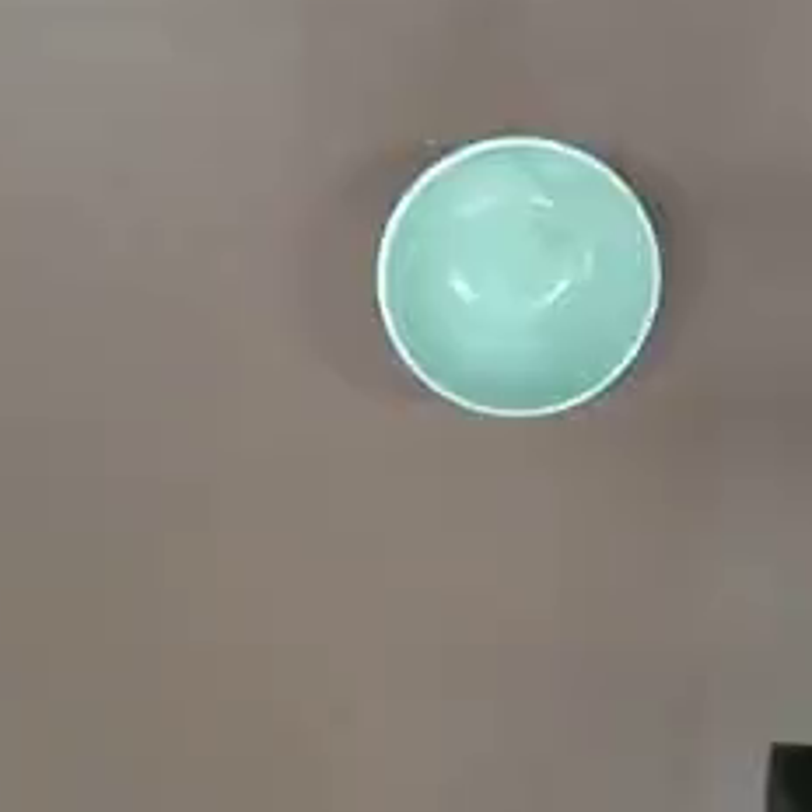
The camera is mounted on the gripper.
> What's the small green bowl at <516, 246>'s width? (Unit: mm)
123mm
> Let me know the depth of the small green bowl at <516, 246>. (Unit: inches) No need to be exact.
24in
